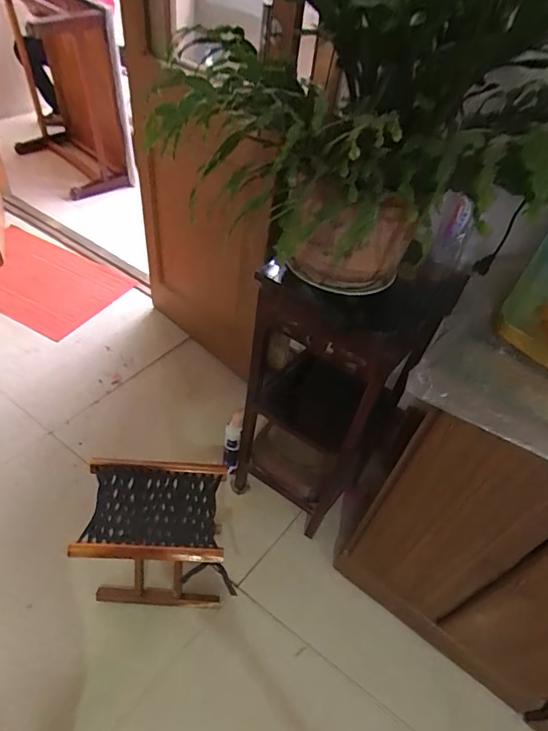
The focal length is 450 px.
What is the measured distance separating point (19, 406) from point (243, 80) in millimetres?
1280

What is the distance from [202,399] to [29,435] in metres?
0.60

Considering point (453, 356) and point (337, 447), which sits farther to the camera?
point (337, 447)

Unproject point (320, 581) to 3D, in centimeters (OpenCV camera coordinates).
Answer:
(12.7, 61.5, 116.3)

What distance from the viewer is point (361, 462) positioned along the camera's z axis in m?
1.43

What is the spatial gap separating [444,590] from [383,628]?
235 millimetres

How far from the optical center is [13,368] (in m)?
1.66

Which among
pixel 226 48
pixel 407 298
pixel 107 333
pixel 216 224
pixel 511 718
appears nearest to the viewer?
pixel 226 48

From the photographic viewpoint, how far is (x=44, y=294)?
201.2 cm

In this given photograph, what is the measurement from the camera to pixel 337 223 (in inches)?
28.91

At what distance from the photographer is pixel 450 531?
86.7cm

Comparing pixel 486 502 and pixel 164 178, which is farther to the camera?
pixel 164 178

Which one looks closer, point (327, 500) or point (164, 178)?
point (327, 500)

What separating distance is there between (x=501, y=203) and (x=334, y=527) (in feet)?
2.95

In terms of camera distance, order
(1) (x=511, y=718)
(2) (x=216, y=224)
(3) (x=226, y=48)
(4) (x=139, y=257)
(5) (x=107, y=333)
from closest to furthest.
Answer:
1. (3) (x=226, y=48)
2. (1) (x=511, y=718)
3. (2) (x=216, y=224)
4. (5) (x=107, y=333)
5. (4) (x=139, y=257)

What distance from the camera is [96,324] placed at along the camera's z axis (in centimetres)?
187.0

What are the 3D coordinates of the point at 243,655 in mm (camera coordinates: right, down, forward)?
(-80, 749, 1018)

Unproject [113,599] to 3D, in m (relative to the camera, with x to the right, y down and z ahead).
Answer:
(-0.417, 0.612, 1.037)

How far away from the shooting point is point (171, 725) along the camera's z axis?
2.941ft

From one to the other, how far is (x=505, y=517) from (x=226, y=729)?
806 mm

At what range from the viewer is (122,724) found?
87.2cm

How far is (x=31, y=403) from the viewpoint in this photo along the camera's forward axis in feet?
5.02

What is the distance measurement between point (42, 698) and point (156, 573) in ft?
1.23
